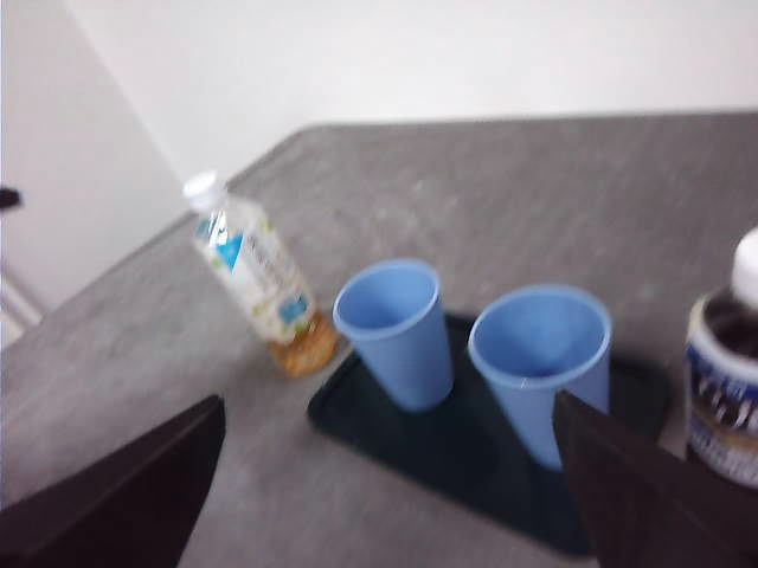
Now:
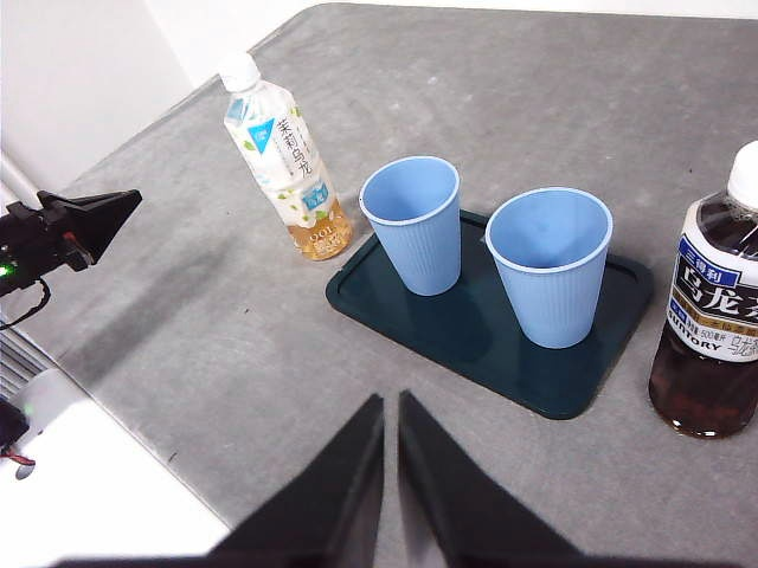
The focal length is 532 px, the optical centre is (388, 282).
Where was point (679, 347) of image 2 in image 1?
[709, 475]
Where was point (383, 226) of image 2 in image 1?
[360, 340]
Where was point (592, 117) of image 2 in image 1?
[581, 213]
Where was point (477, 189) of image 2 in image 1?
[468, 291]
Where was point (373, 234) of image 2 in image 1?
[355, 347]
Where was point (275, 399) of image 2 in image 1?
[247, 545]
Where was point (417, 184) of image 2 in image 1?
[398, 290]
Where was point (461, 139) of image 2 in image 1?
[448, 241]
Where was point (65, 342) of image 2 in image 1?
[29, 481]
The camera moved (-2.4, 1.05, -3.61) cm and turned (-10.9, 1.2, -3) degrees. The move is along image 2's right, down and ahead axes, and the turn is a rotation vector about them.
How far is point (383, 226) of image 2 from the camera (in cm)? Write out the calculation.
Same point in image 1: (360, 340)
Lens distortion: small
Without the rotation = (360, 340) rotated by (10.9, -1.2, 3) degrees = (349, 237)
Shift in x = 349 - 383 = -34 px
Pixels from centre = 349 - 388 = -39 px
Depth = (focal length * move right - pixels from centre * move ahead) / shift = (532 * (-2.4) - (-39) * (-3.61)) / (-34) = (-1276.8 - 140.79) / (-34) = -1417.59 / (-34) = 41.7 cm
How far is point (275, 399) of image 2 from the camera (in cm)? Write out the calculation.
Same point in image 1: (247, 545)
Lens distortion: small
Without the rotation = (247, 545) rotated by (10.9, -1.2, 3) degrees = (235, 422)
Shift in x = 235 - 275 = -40 px
Pixels from centre = 235 - 388 = -153 px
Depth = (focal length * move right - pixels from centre * move ahead) / shift = (532 * (-2.4) - (-153) * (-3.61)) / (-40) = (-1276.8 - 552.33) / (-40) = -1829.13 / (-40) = 45.7 cm
